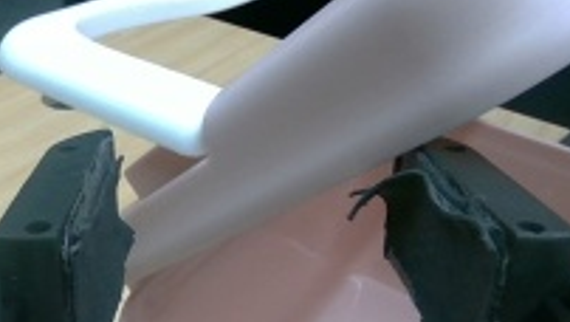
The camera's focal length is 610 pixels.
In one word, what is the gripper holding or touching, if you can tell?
Unclear

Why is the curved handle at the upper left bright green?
The curved handle at the upper left is white, not green.

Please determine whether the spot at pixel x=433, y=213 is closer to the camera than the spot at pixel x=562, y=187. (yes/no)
Yes.

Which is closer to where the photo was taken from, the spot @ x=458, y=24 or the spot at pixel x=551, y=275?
spot at pixel x=551, y=275

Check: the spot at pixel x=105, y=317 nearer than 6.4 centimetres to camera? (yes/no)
No.

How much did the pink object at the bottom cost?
The photo can't show what the pink object cost.

